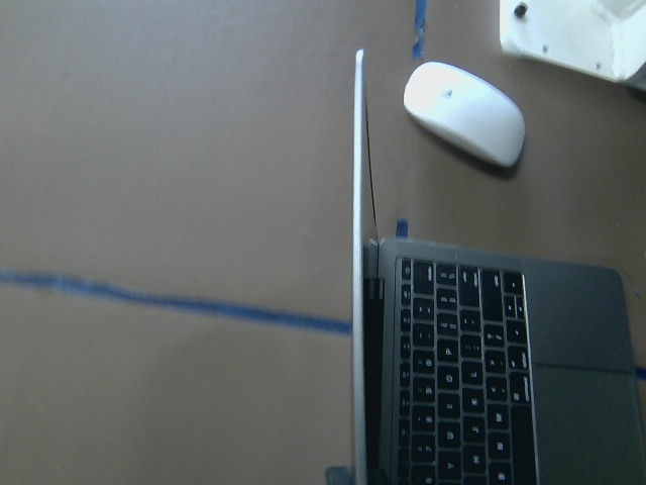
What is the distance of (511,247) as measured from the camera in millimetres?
391

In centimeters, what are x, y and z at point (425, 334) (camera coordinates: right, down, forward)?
(6.7, 5.9, 30.9)

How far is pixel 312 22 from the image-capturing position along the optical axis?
395 millimetres

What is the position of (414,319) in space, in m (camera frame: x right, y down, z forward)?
(0.060, 0.049, 0.310)

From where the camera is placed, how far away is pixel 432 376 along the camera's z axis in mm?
302

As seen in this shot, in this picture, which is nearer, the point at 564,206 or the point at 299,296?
the point at 299,296

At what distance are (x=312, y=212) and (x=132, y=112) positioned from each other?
149 mm

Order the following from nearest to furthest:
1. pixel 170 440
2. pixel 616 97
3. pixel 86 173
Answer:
1. pixel 170 440
2. pixel 86 173
3. pixel 616 97

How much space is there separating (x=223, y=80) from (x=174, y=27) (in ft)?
0.183

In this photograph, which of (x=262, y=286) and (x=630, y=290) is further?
(x=630, y=290)

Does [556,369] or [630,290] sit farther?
[630,290]

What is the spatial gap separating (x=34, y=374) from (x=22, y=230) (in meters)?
0.093

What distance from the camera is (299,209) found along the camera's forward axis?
354 millimetres

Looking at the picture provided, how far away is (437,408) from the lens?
0.296 metres

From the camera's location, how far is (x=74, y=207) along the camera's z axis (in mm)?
317

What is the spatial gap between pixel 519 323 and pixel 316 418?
158 millimetres

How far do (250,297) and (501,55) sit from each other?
32.0 centimetres

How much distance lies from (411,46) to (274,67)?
126 mm

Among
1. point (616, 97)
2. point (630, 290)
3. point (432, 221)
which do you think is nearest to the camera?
point (432, 221)

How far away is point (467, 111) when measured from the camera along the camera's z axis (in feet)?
1.275

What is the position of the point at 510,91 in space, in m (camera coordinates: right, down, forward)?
(0.170, -0.140, 0.427)

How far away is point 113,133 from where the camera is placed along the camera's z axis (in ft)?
1.097

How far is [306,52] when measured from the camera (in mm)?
387
